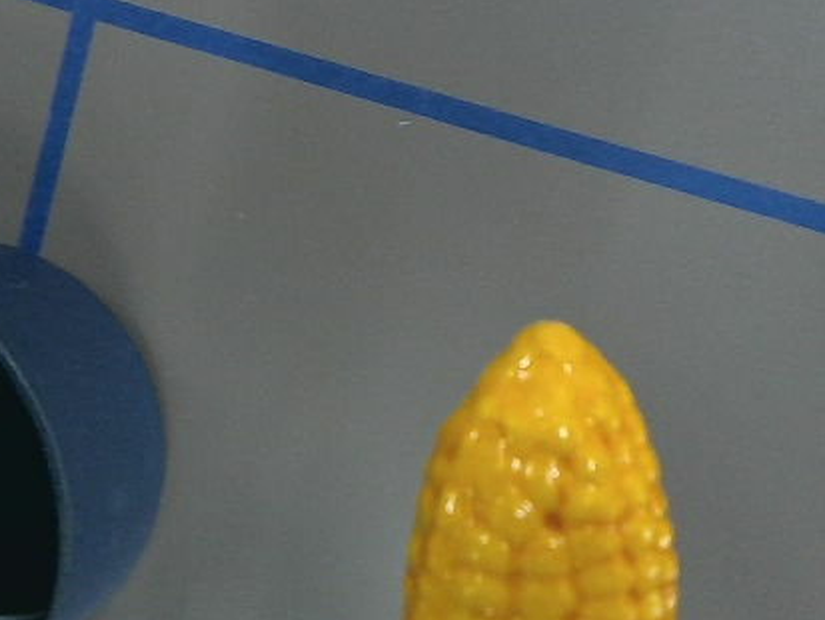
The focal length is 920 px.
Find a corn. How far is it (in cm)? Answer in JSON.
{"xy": [542, 561], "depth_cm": 14.6}
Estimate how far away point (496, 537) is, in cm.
14.8
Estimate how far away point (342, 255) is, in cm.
35.4
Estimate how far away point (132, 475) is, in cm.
33.4
